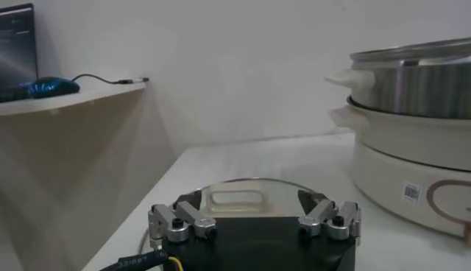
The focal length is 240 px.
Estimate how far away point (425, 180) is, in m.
0.279
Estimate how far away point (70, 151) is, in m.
0.783
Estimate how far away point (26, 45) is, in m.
0.660
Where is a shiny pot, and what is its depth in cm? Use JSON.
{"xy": [409, 80], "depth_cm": 26.7}
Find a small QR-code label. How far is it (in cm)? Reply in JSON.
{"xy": [411, 195], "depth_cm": 29.6}
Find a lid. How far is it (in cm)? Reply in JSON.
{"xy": [449, 48], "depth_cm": 23.5}
